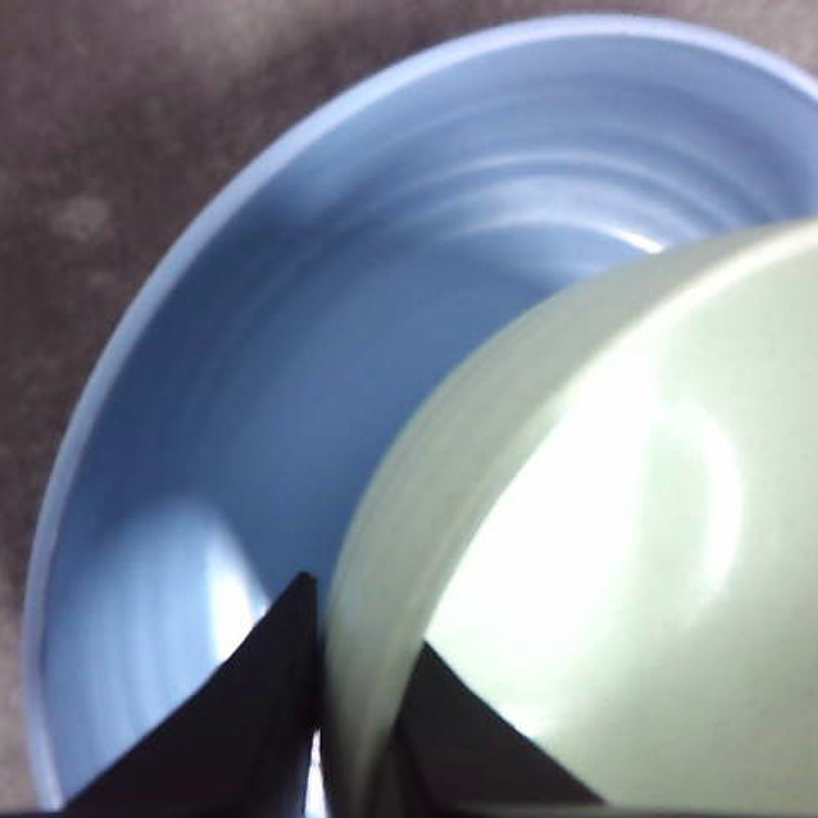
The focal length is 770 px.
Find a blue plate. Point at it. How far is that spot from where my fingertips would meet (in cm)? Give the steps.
Where the fingertips would meet: pixel (341, 595), depth ~ 12.3 cm
Blue plate: pixel (524, 157), depth ~ 13.8 cm
Ahead = object depth - fingertip depth = 13.8 - 12.3 = 1.5 cm
Right of the fingertips ~ 3.3 cm
Down from the fingertips ~ -7.5 cm
Straight-line distance = sqrt(ahead**2 + right**2 + down**2) = sqrt(1.5**2 + 3.3**2 + (-7.5)**2) = 8.3 cm
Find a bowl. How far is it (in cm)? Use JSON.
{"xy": [616, 520], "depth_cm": 15.7}
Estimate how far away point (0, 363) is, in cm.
13.1
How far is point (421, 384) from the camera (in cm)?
15.1
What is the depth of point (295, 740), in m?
0.09
